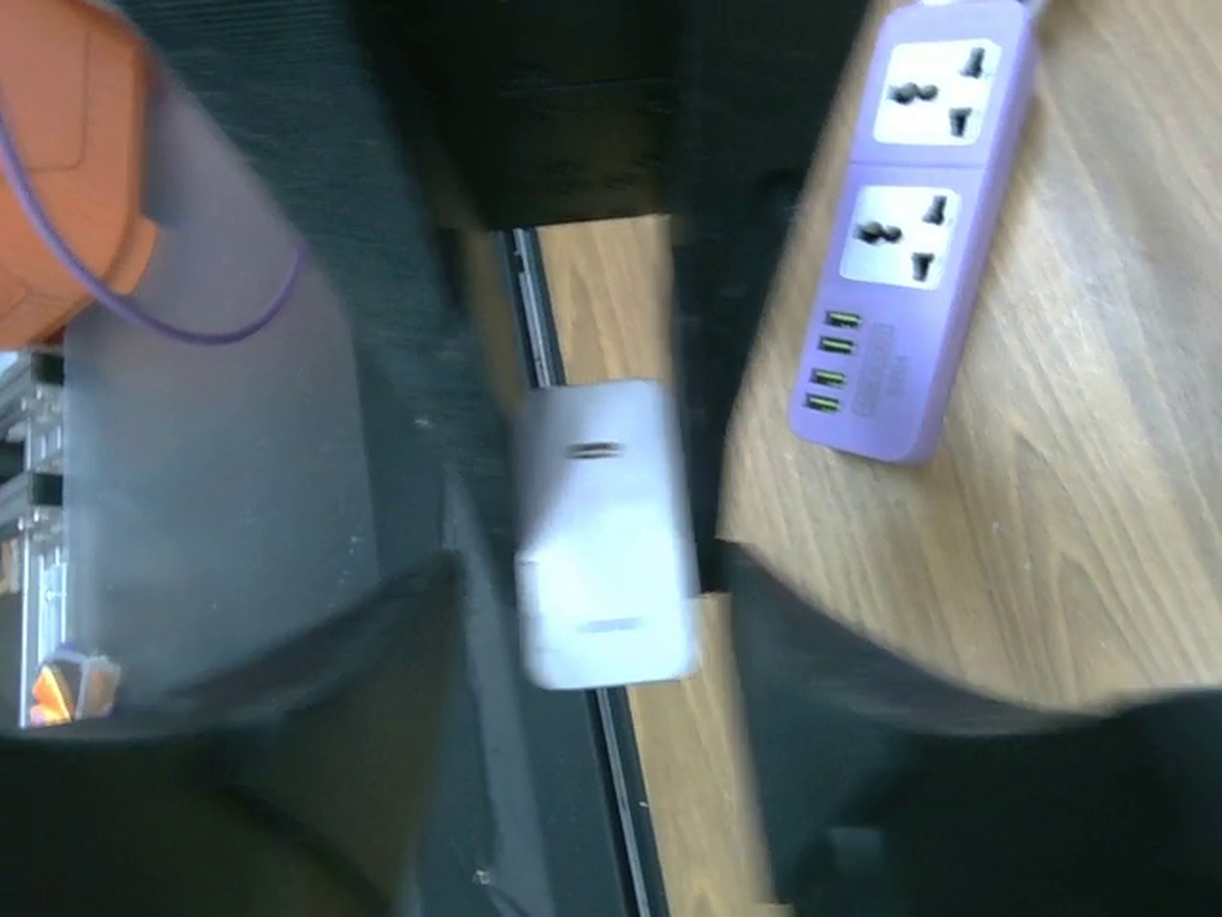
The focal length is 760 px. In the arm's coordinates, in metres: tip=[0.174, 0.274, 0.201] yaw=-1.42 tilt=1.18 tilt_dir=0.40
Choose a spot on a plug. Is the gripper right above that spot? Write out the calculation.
Plug: at (602, 537)
Spot straight below the gripper: (588, 562)
Gap right in the image ≈ 0.009 m
Gap up in the image ≈ 0.003 m
Image right, in the arm's axes = (cos(yaw), sin(yaw)) = (cos(-1.42), sin(-1.42)) = (0.150, -0.989)
Image up, in the arm's axes = (-sin(yaw), cos(yaw)) = (0.989, 0.150)
Move = gap right · image right + gap up · image up = 0.009 · (0.150, -0.989) + 0.003 · (0.989, 0.150) = (0.004, -0.008) m
Goal = tip + move = (0.174, 0.274) + (0.004, -0.008) = (0.178, 0.266) m
Distance to move = √(0.004² + (-0.008)²) = 0.009 m
Lined up (within 0.02 m)? 0.009 < 0.02, so yes
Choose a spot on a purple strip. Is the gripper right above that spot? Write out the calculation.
Purple strip: at (917, 230)
Spot straight below the gripper: (588, 562)
Gap right in the image ≈ 0.051 m
Gap up in the image ≈ 0.123 m
Image right, in the arm's axes = (cos(yaw), sin(yaw)) = (cos(-1.42), sin(-1.42)) = (0.150, -0.989)
Image up, in the arm's axes = (-sin(yaw), cos(yaw)) = (0.989, 0.150)
Move = gap right · image right + gap up · image up = 0.051 · (0.150, -0.989) + 0.123 · (0.989, 0.150) = (0.129, -0.032) m
Goal = tip + move = (0.174, 0.274) + (0.129, -0.032) = (0.303, 0.242) m
Distance to move = √(0.129² + (-0.032)²) = 0.133 m
Lined up (within 0.02 m)? 0.133 ≥ 0.02, so no
